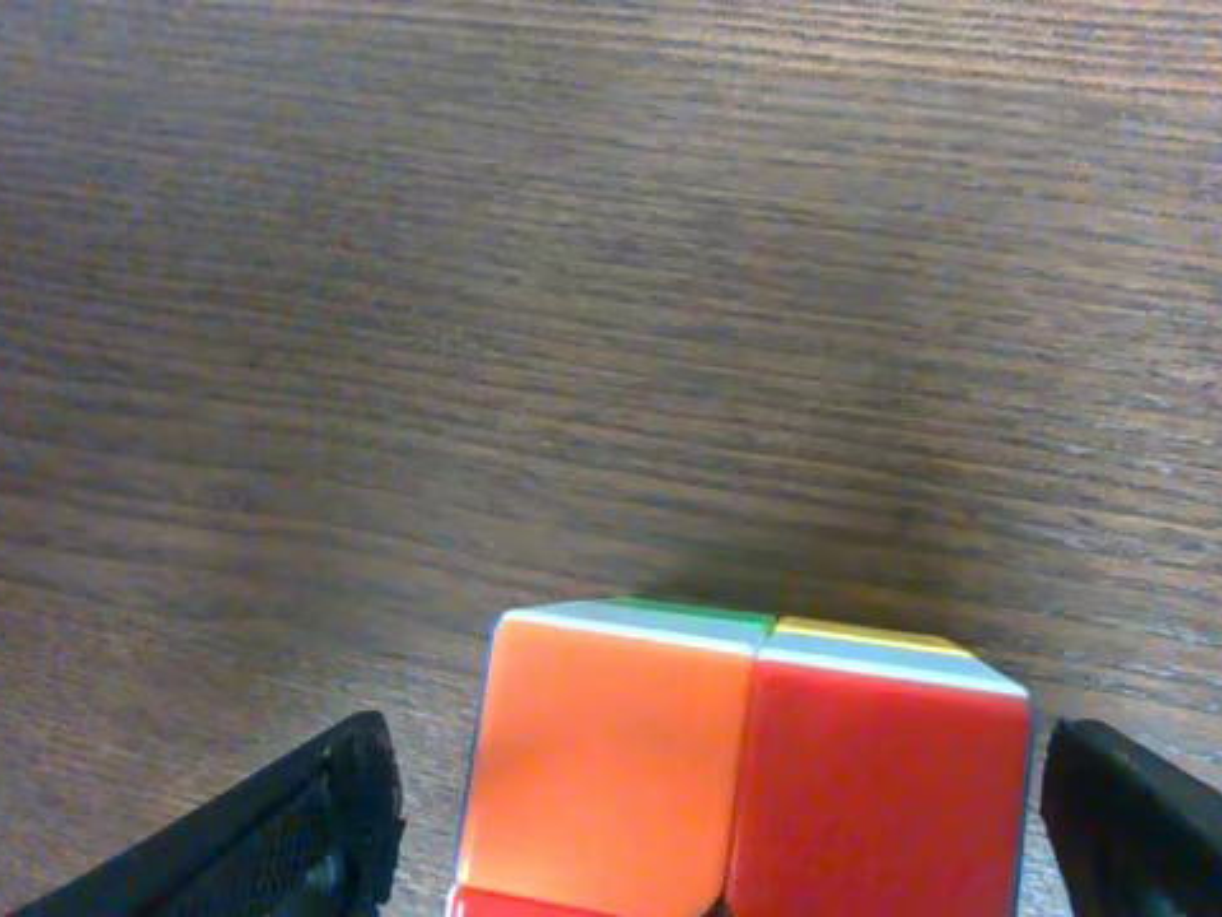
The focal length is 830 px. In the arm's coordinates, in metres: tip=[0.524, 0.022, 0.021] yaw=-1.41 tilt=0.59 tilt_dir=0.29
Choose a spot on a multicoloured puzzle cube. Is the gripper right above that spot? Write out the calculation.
Multicoloured puzzle cube: at (757, 762)
Spot straight below the gripper: (729, 758)
Gap right in the picture ≈ 0.005 m
Gap up in the picture ≈ 0.004 m
Picture right, in the arm's axes = (cos(yaw), sin(yaw)) = (cos(-1.41), sin(-1.41)) = (0.160, -0.987)
Picture up, in the arm's axes = (-sin(yaw), cos(yaw)) = (0.987, 0.160)
Move = gap right × picture right + gap up × picture up = 0.005 × (0.160, -0.987) + 0.004 × (0.987, 0.160) = (0.005, -0.004) m
Target = tip + move = (0.524, 0.022) + (0.005, -0.004) = (0.529, 0.018) m
Distance to move = √(0.005² + (-0.004)²) = 0.006 m
Lined up (within 0.02 m)? 0.006 < 0.02, so yes
